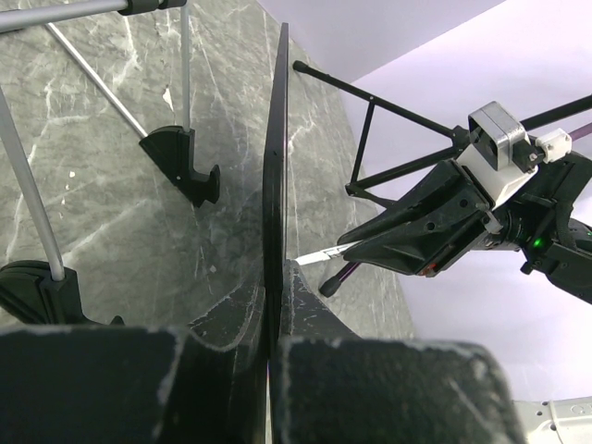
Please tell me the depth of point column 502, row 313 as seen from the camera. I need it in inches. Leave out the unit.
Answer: 29.4
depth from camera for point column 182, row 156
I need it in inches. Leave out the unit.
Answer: 11.2
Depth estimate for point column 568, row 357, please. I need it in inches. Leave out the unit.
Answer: 27.1
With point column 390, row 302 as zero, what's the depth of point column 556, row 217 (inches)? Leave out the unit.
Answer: -14.8
